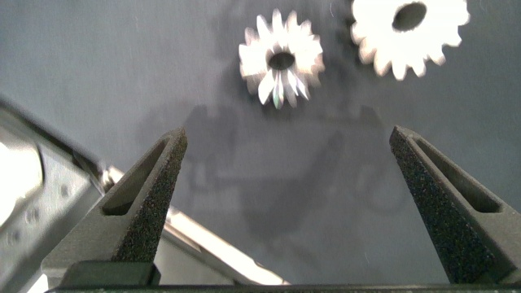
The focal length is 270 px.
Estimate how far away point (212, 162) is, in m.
0.186
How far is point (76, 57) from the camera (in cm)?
16.0
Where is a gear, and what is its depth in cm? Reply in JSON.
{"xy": [281, 50], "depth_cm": 13.0}
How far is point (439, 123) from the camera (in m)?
0.165
